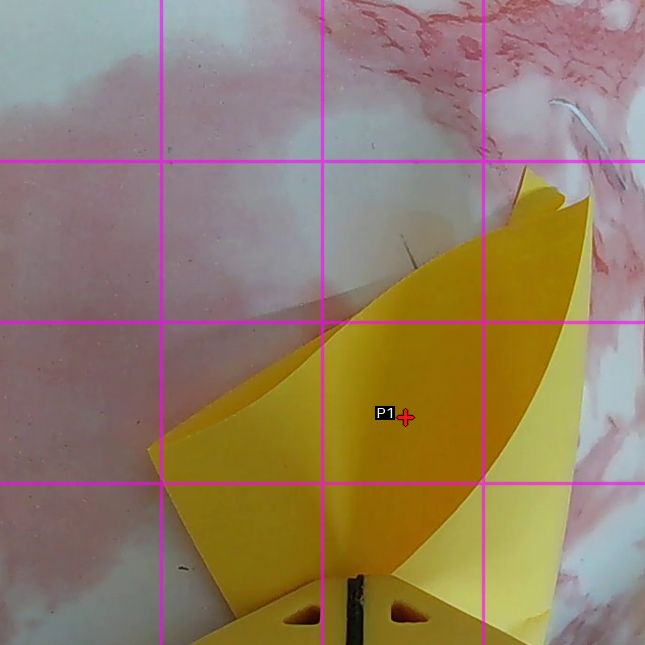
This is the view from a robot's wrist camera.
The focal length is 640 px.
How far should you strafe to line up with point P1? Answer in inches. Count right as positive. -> 0.5
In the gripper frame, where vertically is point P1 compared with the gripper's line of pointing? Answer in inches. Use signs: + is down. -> -1.1
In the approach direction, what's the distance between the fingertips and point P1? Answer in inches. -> 0.3
